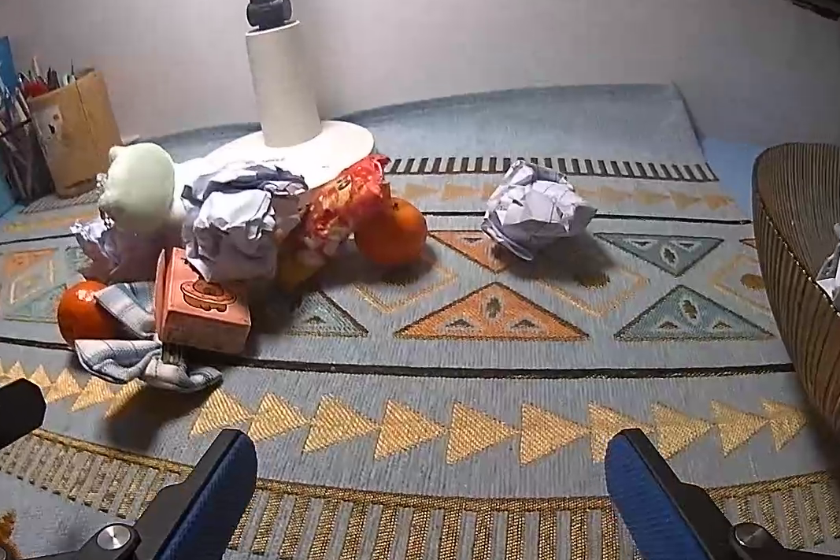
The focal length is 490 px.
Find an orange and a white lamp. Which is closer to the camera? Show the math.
Orange: at (393, 236), depth ~ 24.3 cm
White lamp: at (314, 147), depth ~ 36.4 cm
Depths: 24.3 < 36.4
Closer: orange
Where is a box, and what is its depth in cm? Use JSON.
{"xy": [74, 119], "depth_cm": 36.4}
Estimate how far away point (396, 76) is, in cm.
40.1
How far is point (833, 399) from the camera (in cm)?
11.0
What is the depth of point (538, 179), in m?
0.256
